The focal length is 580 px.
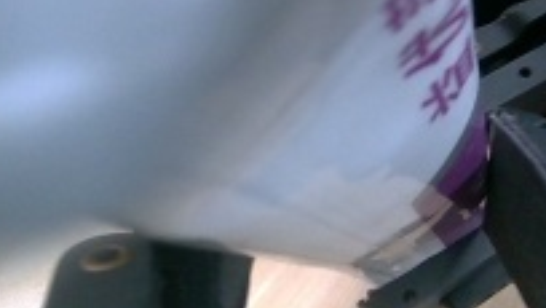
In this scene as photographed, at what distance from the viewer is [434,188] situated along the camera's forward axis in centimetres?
11.2

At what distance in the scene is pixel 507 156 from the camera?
9.6cm

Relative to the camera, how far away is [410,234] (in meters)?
0.118

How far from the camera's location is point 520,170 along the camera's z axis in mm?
88

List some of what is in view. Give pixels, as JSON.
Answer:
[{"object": "tube", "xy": [97, 25]}]

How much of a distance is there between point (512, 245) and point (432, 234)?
0.090 ft

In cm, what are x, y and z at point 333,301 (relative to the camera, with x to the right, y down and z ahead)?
(2.5, 6.0, 24.0)

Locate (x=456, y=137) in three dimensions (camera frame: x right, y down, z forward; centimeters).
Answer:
(3.5, -0.3, 10.7)

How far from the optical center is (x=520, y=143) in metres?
0.088

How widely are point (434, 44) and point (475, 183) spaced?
0.139 ft

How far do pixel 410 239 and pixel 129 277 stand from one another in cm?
7.0

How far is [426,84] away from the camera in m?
0.089

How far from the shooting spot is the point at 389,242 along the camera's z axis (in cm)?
11.6

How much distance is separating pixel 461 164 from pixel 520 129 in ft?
0.056

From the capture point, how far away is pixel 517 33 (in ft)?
0.537
